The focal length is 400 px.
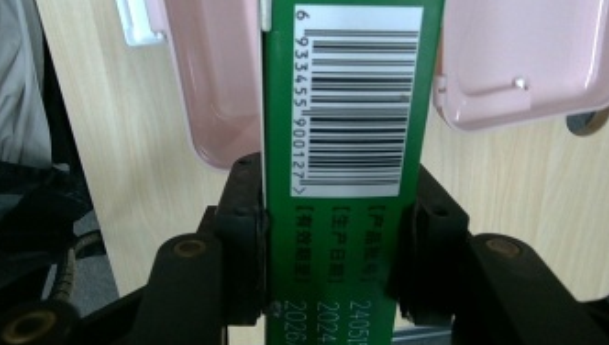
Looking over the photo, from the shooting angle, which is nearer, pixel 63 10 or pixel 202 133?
pixel 202 133

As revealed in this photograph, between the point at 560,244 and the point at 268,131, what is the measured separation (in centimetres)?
51.8

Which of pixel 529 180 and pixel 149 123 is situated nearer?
pixel 149 123

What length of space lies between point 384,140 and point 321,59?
0.019 metres

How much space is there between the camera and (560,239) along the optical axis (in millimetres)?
477

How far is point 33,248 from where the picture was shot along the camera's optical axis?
46.7 cm

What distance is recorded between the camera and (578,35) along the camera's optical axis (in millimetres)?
300

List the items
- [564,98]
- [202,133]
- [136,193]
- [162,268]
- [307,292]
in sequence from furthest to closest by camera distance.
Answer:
1. [136,193]
2. [564,98]
3. [202,133]
4. [307,292]
5. [162,268]

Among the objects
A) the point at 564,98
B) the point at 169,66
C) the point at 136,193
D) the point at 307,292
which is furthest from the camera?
the point at 136,193

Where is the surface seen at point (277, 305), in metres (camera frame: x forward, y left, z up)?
(0.088, 0.006, -0.029)

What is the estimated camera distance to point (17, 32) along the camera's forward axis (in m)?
0.361

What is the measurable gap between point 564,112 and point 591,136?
0.172m

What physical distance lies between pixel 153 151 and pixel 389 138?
1.116 feet

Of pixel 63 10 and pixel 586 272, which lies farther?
pixel 586 272

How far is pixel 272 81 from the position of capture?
6.9cm

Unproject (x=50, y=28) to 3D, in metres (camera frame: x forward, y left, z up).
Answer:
(0.323, 0.215, 0.122)

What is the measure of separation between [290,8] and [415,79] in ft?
0.083

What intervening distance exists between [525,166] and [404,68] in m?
0.425

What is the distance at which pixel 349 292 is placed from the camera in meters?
0.087

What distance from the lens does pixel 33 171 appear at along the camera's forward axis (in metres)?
0.416

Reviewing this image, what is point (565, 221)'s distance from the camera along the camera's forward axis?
468 mm

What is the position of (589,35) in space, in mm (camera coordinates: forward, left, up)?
(301, -213, 103)

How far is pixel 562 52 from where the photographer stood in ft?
0.988
